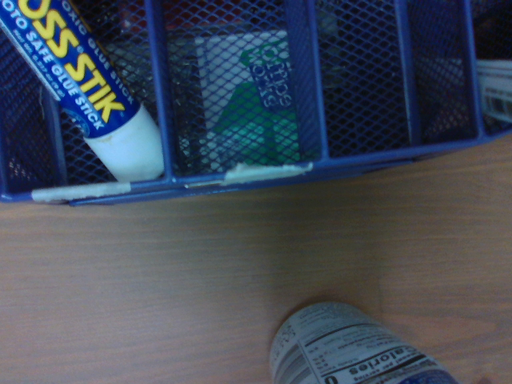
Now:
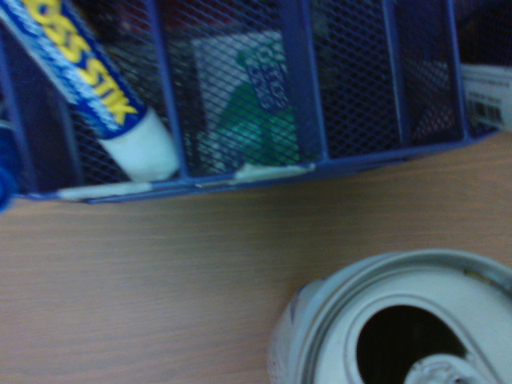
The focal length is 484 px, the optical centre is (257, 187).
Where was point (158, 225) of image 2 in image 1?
[149, 227]
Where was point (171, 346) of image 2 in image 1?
[162, 356]
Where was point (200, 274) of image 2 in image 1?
[193, 280]
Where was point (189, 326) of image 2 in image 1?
[181, 335]
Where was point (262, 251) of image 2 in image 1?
[259, 256]
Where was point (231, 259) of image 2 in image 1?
[227, 264]
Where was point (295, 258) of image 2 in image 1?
[295, 264]
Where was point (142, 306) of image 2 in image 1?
[131, 313]
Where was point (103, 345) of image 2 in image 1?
[89, 354]
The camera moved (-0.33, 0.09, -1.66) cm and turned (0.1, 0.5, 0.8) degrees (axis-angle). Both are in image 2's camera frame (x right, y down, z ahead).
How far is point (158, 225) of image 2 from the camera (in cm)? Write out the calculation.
In image 1: (149, 227)
Lens distortion: small
Corrected for the turn = (149, 227) rotated by (-0.1, -0.5, -0.8) degrees = (145, 229)
Parallax in x = 145 - 158 = -13 px
Pixels from centre = 145 - 257 = -112 px
Depth = (focal length * move right - pixels from centre * move ahead) / parallax = (484 * (-0.33) - (-112) * (-1.66)) / (-13) = (-159.72 - 185.92) / (-13) = -345.64 / (-13) = 26.6 cm
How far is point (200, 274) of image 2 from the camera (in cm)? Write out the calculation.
In image 1: (193, 280)
Lens distortion: small
Corrected for the turn = (193, 280) rotated by (-0.1, -0.5, -0.8) degrees = (190, 282)
Parallax in x = 190 - 200 = -10 px
Pixels from centre = 190 - 257 = -67 px
Depth = (focal length * move right - pixels from centre * move ahead) / parallax = (484 * (-0.33) - (-67) * (-1.66)) / (-10) = (-159.72 - 111.22) / (-10) = -270.94 / (-10) = 27.1 cm
